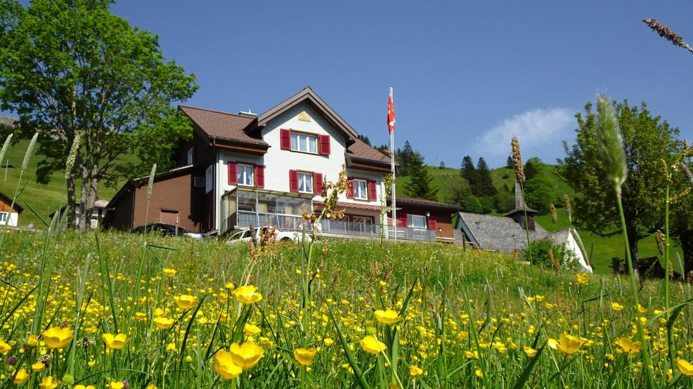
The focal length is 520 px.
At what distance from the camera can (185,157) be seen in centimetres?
3744

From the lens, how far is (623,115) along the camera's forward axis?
111 feet

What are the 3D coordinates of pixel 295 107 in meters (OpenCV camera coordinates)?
(-3.39, -5.80, 34.47)

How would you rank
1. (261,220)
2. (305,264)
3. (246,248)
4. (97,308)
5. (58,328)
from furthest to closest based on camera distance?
1. (261,220)
2. (246,248)
3. (97,308)
4. (305,264)
5. (58,328)

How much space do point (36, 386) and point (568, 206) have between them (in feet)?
6.75

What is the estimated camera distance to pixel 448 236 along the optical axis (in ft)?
140

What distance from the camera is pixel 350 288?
5.80 metres

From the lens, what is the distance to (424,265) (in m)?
2.18

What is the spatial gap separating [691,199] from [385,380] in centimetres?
3408

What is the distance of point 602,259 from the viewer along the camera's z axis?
74.0 m

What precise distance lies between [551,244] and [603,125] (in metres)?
26.0

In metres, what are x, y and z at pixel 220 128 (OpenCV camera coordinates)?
(-8.03, -4.22, 33.25)

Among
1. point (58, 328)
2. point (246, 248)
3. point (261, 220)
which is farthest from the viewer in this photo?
point (261, 220)

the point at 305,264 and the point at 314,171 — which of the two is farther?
the point at 314,171

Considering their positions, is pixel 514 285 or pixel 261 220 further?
pixel 261 220

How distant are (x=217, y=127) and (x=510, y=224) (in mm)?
31736

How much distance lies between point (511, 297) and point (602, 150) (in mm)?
8494

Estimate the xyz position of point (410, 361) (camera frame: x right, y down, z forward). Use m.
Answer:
(0.31, 0.82, 2.54)

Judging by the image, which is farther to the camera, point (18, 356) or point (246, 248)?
point (246, 248)

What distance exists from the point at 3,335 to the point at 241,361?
2935 mm

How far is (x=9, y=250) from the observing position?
11.4 m

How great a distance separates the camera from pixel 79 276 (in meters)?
1.75

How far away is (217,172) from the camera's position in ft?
102
